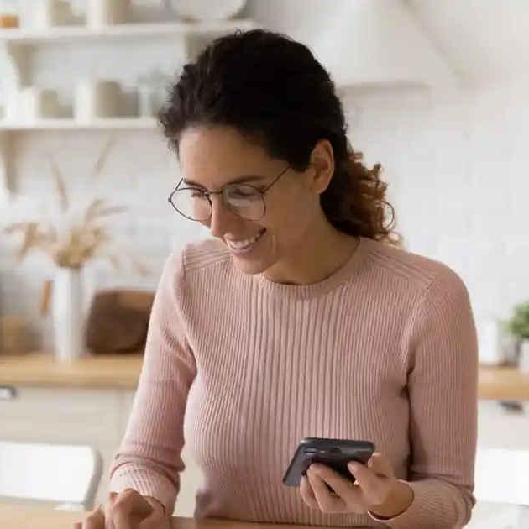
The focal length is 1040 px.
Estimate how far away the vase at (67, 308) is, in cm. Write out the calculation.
Endpoints: (64, 267), (71, 360)
Physical size ≈ 30.3 cm
Apparent size = √((71 − 64)² + (360 − 267)²) = 93 px
Depth = focal length × physical size ÷ apparent size = 1040 × 30.3 ÷ 93 = 338.8 cm
